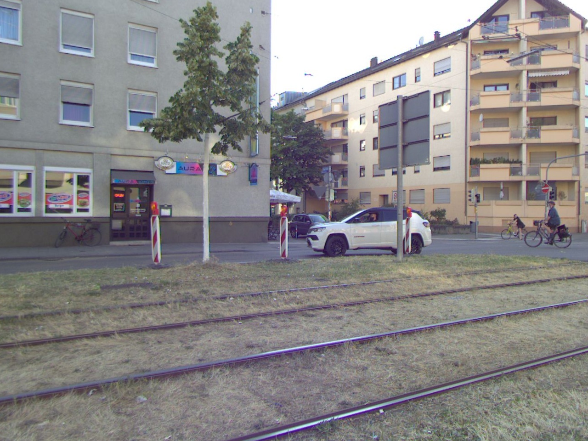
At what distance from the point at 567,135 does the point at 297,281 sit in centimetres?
3313

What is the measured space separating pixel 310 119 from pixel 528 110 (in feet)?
72.4

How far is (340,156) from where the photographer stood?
168 ft

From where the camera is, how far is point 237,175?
21.6 meters

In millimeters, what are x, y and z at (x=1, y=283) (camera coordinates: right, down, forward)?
(-4855, 994, 7707)

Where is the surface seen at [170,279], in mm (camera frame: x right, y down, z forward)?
(-2236, 1029, 8322)

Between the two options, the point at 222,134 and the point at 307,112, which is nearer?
the point at 222,134

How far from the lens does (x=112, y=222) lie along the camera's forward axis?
19.1 metres

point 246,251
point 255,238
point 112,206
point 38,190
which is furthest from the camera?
point 255,238

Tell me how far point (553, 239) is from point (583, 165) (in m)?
20.6

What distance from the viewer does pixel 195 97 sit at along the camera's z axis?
29.8 feet

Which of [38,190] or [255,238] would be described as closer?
[38,190]

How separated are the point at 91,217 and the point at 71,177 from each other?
168 cm

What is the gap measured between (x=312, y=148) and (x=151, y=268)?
38067 millimetres

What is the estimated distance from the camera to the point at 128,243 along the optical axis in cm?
1816

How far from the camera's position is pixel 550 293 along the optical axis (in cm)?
757

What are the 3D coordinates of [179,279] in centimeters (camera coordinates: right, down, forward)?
(-213, 105, 851)

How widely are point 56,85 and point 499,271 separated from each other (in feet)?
56.0

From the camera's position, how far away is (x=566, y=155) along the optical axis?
3536cm

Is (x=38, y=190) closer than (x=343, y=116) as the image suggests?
Yes

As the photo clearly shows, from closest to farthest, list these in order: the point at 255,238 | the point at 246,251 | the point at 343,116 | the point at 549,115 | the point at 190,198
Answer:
the point at 246,251
the point at 190,198
the point at 255,238
the point at 549,115
the point at 343,116

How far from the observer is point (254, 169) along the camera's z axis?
2170cm

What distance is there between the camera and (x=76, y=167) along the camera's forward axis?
1825cm
